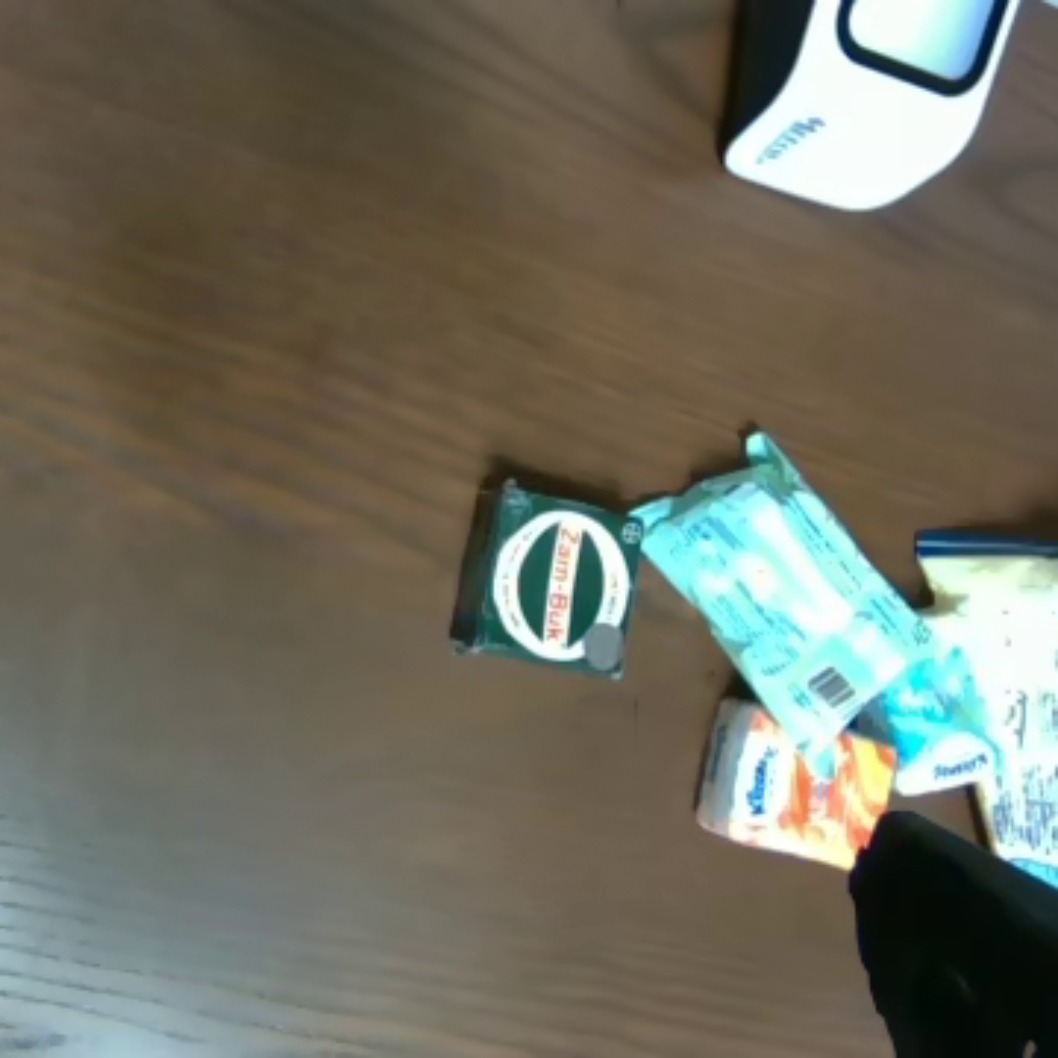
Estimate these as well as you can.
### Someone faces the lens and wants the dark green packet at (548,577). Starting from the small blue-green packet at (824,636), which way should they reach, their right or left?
right

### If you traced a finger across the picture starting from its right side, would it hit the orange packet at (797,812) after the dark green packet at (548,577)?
no

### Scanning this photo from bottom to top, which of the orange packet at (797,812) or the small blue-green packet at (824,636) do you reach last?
the small blue-green packet

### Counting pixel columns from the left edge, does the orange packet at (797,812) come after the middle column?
yes

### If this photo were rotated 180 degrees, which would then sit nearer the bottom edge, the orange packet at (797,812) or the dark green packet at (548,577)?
the dark green packet

